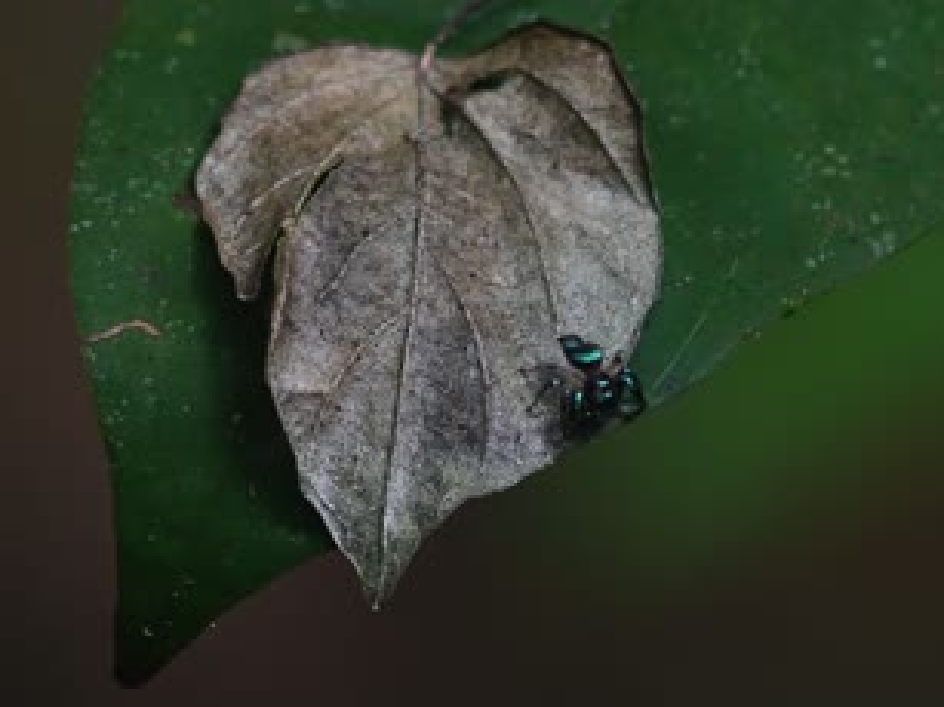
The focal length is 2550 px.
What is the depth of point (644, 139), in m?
0.17
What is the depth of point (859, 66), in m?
0.16
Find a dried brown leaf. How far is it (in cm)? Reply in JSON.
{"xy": [432, 265], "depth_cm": 16.8}
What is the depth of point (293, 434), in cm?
16.8
